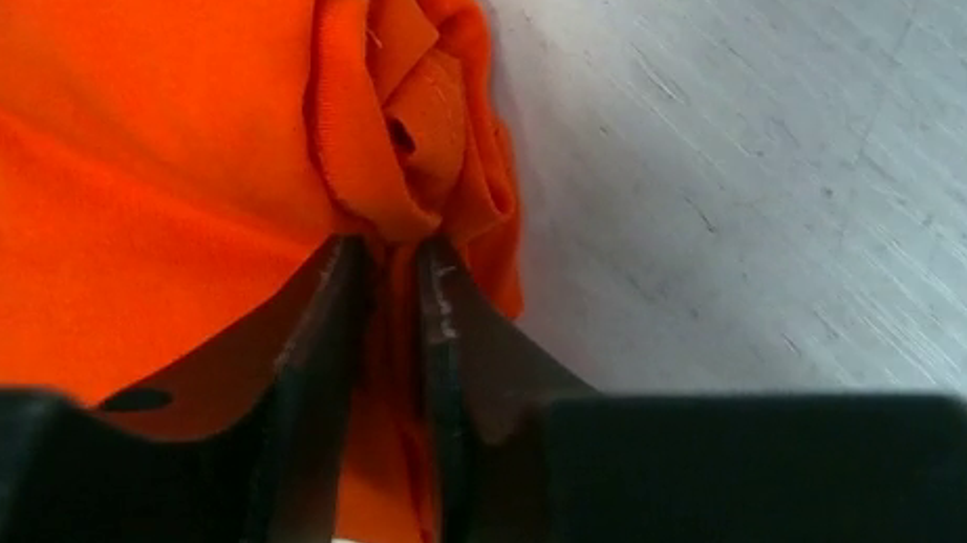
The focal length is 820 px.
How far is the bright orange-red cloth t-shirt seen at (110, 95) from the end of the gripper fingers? roughly 6 cm
